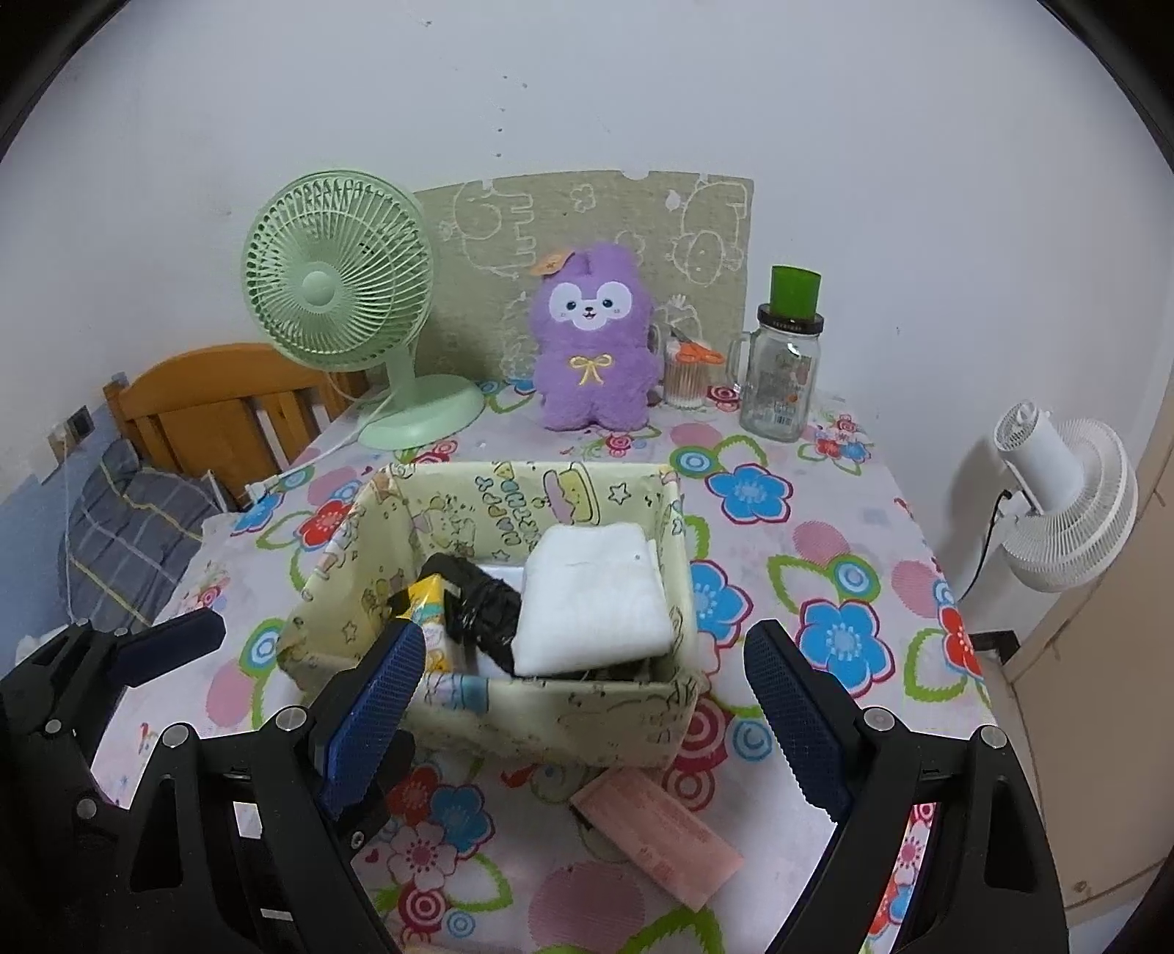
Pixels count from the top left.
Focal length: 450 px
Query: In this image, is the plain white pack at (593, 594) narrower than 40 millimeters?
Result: No.
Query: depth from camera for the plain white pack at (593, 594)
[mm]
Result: 211
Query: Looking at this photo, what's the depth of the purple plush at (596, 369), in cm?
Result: 46.1
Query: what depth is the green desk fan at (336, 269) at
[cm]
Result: 32.1
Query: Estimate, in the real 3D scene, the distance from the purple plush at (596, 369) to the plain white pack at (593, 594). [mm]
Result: 310
